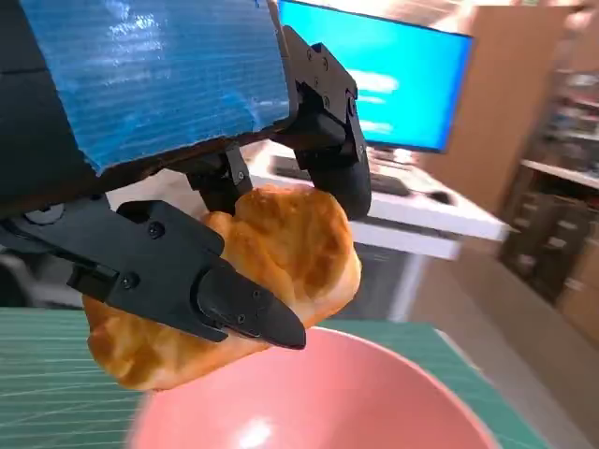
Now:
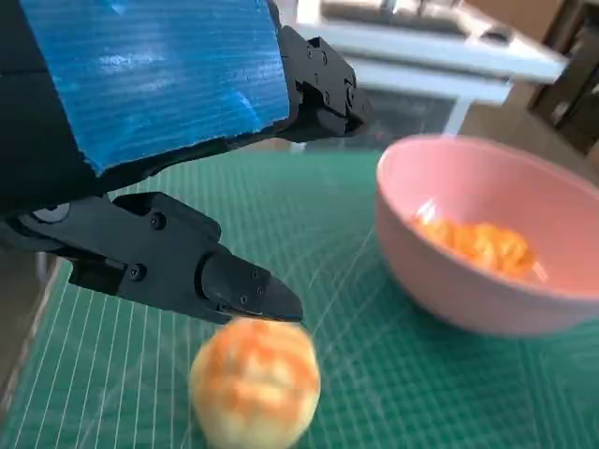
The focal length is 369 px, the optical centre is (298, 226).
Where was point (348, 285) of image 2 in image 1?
out of view
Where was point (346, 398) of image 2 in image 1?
out of view
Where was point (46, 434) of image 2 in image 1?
out of view
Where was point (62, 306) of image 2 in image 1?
out of view
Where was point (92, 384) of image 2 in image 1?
out of view
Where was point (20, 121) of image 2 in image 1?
on the gripper
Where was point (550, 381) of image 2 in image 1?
out of view
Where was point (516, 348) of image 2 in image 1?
out of view
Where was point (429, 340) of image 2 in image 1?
out of view
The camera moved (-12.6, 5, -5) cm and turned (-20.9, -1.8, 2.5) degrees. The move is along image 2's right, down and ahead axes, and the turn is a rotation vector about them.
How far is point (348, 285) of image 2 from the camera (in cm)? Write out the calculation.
Match in image 1: out of view, so can't triangulate
Depth by eye ~ 30.6 cm
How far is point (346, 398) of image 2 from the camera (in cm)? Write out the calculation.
Match in image 1: out of view, so can't triangulate
Depth by eye ~ 23.1 cm
